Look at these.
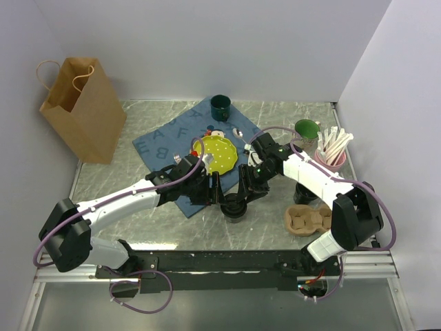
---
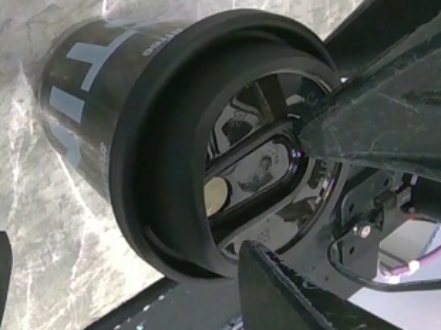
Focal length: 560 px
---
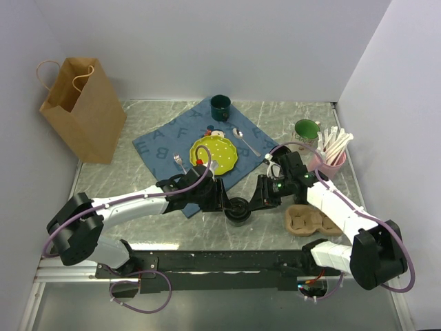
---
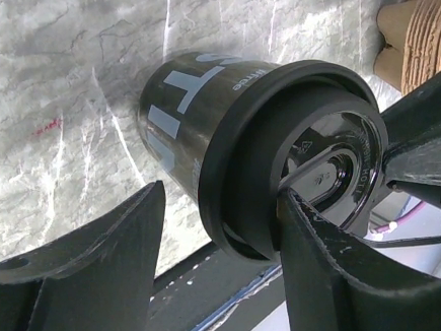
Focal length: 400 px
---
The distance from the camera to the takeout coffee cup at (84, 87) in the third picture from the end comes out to 191mm.
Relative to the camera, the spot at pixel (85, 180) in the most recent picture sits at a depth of 212mm.
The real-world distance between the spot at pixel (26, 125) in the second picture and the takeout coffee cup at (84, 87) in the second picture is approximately 56mm.
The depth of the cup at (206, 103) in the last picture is 156mm.
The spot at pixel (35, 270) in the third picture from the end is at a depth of 259mm.
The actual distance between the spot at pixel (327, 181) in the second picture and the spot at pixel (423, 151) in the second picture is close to 41mm.
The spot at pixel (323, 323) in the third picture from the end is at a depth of 91mm.
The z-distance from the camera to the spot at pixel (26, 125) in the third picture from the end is 232mm.
